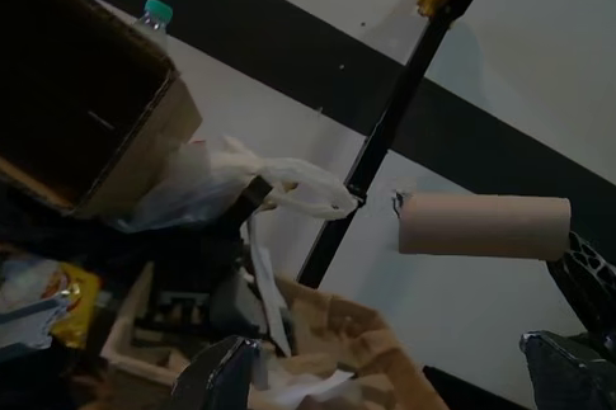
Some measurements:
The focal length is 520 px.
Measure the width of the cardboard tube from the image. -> 3.9 centimeters.
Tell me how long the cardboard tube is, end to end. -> 10.5 centimeters.
